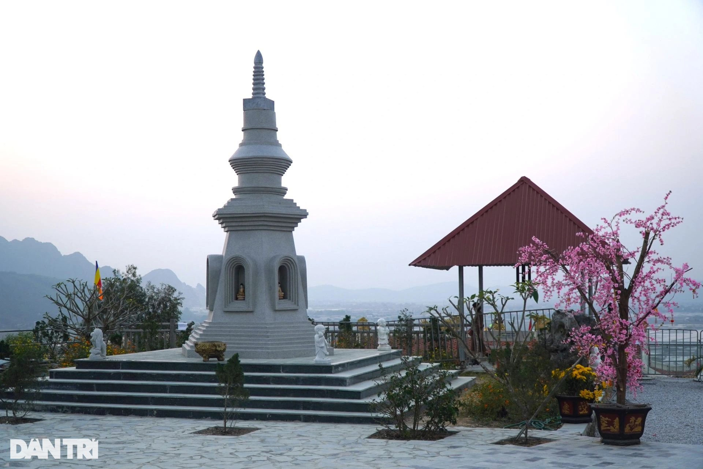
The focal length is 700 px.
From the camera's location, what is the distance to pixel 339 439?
1012cm

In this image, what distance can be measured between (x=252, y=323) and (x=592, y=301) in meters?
7.30

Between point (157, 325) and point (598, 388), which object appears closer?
point (598, 388)

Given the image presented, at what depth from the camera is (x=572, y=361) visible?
13344 millimetres

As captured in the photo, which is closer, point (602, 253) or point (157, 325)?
point (602, 253)

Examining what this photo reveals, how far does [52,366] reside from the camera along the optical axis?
1741 cm

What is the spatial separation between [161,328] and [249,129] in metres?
9.78

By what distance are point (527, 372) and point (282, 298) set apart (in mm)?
6743

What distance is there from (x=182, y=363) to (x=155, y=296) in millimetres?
17454

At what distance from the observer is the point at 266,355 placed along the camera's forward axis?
46.3 ft

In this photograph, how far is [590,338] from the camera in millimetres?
9578

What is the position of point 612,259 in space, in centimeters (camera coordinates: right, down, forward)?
(364, 34, 979)

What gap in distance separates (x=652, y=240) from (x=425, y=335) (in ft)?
32.2

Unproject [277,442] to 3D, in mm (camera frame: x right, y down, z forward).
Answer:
(-1047, 2949, 9953)

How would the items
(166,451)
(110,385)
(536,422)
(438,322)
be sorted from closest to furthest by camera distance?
(166,451), (536,422), (110,385), (438,322)

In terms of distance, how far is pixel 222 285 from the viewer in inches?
598

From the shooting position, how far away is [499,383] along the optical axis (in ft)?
36.9

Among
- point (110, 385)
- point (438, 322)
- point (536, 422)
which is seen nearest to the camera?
point (536, 422)

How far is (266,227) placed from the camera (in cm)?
1521

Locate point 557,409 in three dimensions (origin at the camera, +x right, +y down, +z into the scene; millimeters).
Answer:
(3413, 2886, 11602)

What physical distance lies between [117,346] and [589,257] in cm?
1300

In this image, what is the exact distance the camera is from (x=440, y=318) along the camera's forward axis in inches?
434

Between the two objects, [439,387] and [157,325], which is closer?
[439,387]
